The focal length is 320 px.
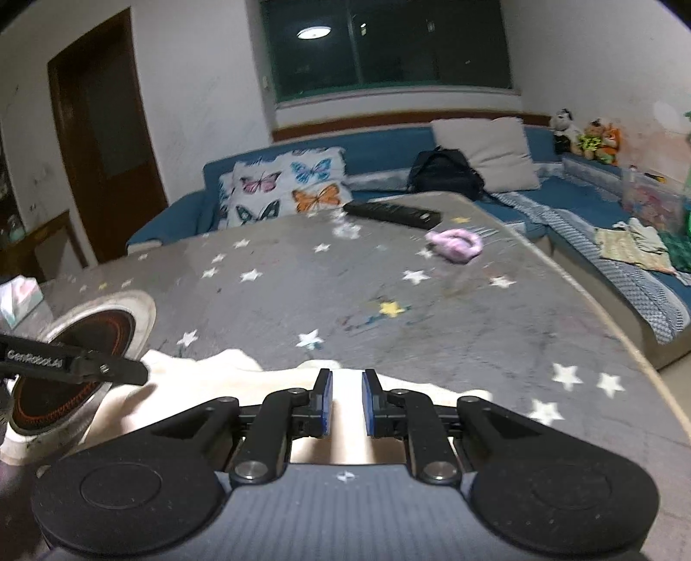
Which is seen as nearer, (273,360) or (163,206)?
(273,360)

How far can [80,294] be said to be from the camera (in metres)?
0.45

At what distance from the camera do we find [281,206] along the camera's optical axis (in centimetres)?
142.3

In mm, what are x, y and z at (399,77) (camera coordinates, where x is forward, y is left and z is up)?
(2123, -440, 1792)

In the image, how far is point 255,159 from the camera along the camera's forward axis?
5.220 feet

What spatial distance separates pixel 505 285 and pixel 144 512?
12.47 inches

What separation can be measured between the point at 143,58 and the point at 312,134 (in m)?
1.33

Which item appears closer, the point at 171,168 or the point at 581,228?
the point at 581,228

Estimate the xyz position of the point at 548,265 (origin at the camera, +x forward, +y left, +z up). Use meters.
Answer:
(0.302, -0.224, 0.037)

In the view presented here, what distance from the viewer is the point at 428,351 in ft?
0.76

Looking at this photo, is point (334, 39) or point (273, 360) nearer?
point (273, 360)

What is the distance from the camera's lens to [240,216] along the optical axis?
4.693 feet

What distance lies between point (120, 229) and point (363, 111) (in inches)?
81.93

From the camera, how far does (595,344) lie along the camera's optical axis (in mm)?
198

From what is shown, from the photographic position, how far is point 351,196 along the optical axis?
4.831ft

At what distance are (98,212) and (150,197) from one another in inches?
21.18

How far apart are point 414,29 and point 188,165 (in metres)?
2.07

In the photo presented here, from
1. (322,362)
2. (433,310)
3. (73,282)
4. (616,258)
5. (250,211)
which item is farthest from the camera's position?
(250,211)

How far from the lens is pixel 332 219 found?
50.6 centimetres

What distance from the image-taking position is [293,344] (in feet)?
0.86

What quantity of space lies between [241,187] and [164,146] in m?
0.81

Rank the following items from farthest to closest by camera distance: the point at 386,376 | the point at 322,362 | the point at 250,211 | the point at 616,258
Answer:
the point at 250,211
the point at 616,258
the point at 322,362
the point at 386,376

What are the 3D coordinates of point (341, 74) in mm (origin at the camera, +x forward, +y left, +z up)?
(2091, 30, 1771)
